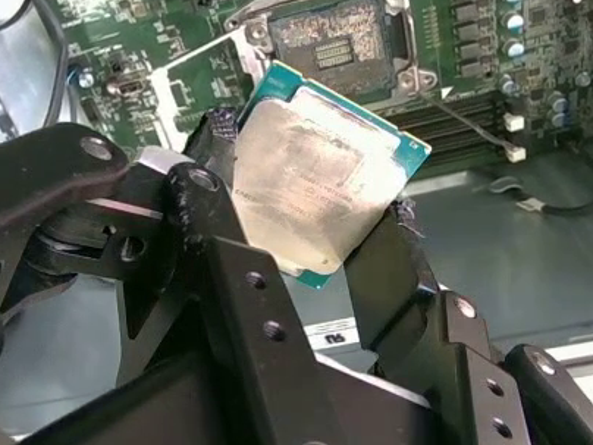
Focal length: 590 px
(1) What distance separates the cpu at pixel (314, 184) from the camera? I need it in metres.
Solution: about 0.140 m
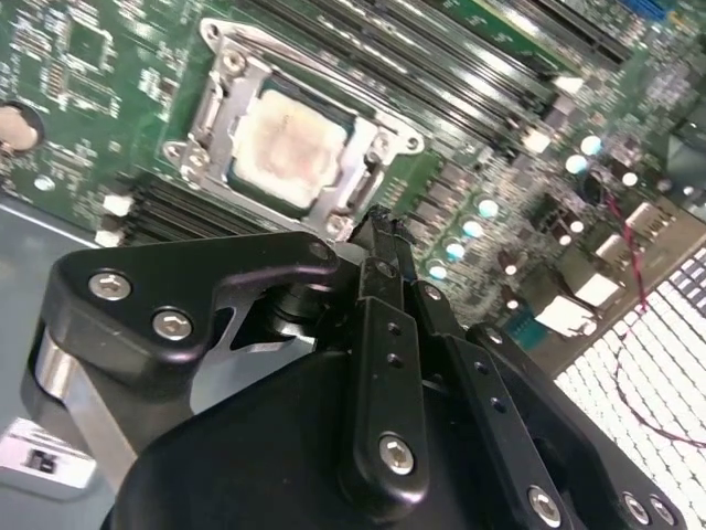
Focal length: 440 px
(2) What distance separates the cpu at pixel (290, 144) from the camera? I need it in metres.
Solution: about 0.189 m
